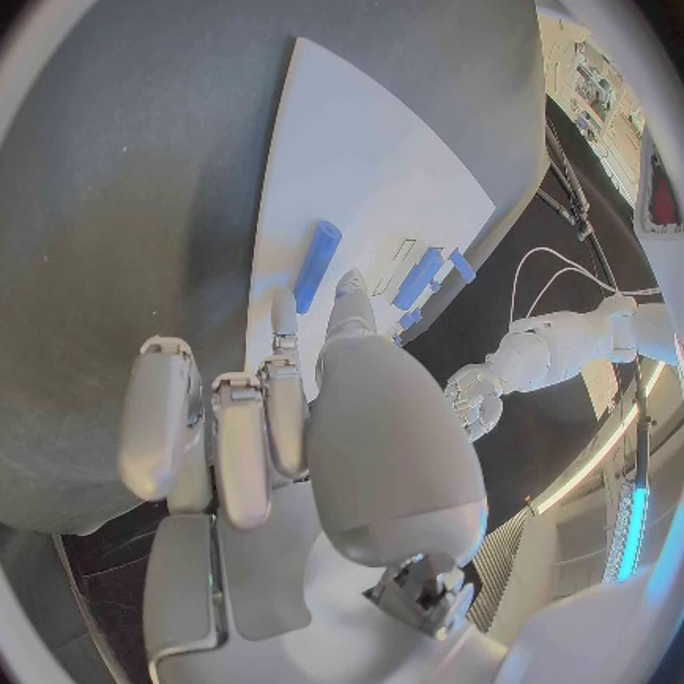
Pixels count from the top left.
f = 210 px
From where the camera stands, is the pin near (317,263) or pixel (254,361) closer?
The pin near (317,263), I think.

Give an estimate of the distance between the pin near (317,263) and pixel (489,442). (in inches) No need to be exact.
It's about 48in.

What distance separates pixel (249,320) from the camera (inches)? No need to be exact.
About 5in from the camera.

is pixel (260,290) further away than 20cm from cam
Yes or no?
No

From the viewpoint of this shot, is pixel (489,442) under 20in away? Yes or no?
No

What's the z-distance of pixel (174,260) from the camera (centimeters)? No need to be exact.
It's roughly 7cm from the lens.

